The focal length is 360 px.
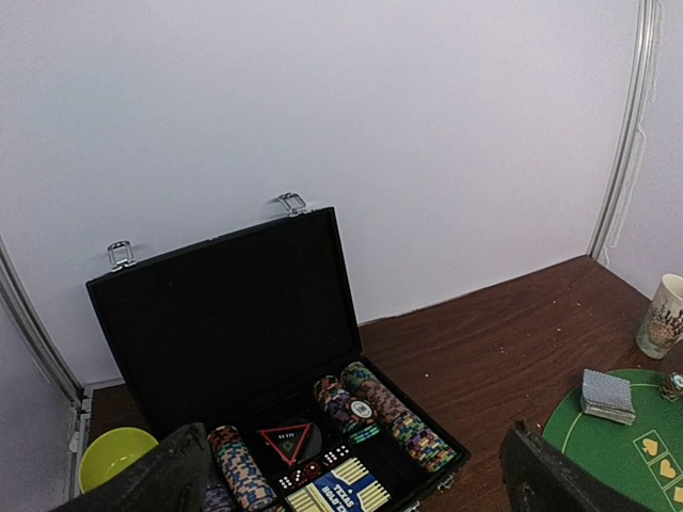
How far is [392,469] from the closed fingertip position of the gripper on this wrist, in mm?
311

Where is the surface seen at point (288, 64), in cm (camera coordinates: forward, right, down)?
(36.2, -7.2, -23.1)

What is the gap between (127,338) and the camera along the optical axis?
31.8 centimetres

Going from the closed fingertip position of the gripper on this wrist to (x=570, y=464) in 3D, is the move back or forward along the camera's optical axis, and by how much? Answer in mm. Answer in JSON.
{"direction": "back", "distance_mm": 30}

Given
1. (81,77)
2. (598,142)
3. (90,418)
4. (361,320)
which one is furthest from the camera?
(598,142)

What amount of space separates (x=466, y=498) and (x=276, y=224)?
0.383m

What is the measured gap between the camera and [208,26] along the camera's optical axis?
1.000 feet

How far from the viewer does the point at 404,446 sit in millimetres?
367

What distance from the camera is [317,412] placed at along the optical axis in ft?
1.370

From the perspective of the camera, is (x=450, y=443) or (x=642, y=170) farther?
(x=642, y=170)

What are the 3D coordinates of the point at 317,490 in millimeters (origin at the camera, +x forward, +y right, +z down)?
(325, -36, 233)

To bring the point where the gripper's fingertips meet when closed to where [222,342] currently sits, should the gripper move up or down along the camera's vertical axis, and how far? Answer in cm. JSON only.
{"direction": "down", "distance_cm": 3.4}

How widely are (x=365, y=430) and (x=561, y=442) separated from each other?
267mm

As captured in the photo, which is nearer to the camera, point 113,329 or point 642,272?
point 113,329

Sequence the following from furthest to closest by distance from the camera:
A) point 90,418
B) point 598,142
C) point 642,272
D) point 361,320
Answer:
point 642,272 > point 598,142 > point 361,320 > point 90,418

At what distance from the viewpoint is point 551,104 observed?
20.97 inches

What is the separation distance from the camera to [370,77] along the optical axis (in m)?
0.405

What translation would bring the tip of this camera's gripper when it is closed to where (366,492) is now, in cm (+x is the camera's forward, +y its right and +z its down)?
(22.8, 1.4, 18.1)

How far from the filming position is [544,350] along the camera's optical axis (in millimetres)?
531

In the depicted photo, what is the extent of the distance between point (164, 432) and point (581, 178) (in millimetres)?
878

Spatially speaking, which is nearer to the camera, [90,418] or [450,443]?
[450,443]

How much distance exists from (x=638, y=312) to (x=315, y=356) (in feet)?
2.240

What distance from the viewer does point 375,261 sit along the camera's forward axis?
0.546m

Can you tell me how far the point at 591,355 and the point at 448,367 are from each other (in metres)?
0.268

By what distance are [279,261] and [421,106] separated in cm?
28.1

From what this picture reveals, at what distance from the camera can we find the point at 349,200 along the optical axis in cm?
47.9

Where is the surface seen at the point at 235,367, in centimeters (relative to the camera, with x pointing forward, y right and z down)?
(39.6, -13.7, 11.8)
